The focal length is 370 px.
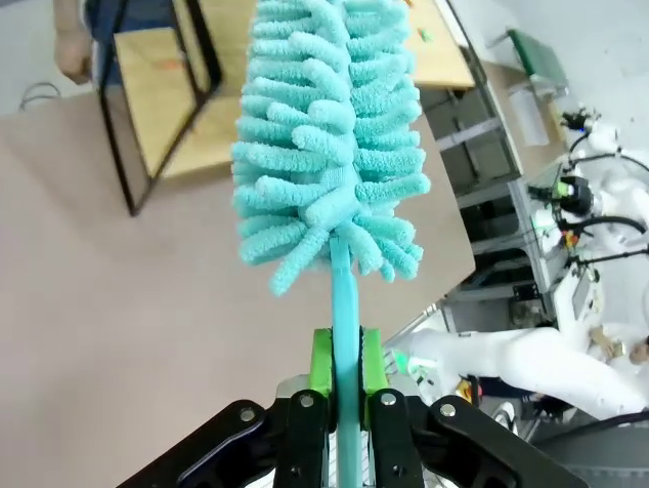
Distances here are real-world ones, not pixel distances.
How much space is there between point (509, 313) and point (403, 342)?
2372 mm

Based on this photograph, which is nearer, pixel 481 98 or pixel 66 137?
pixel 66 137

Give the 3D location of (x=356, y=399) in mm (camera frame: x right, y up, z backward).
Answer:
(11, -54, -122)

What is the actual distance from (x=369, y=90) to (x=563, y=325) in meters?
2.030

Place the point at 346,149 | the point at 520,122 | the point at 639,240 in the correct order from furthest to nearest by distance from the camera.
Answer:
1. the point at 520,122
2. the point at 639,240
3. the point at 346,149

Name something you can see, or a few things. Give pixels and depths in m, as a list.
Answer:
- fluffy duster (329, 151): 0.118 m

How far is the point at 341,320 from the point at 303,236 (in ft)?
0.107

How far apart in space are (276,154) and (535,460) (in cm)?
11.9

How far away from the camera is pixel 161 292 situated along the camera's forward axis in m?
0.505

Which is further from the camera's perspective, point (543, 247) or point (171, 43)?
point (543, 247)

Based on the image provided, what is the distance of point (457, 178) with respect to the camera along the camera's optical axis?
280.1 cm

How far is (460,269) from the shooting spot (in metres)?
0.947

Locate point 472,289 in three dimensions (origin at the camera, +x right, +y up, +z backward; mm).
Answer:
(882, -270, -2085)

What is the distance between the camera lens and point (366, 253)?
0.128 metres

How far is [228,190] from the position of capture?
0.593 meters

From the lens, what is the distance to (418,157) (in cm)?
13.8

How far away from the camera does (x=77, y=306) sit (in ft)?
1.402

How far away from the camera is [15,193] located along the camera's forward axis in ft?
1.271
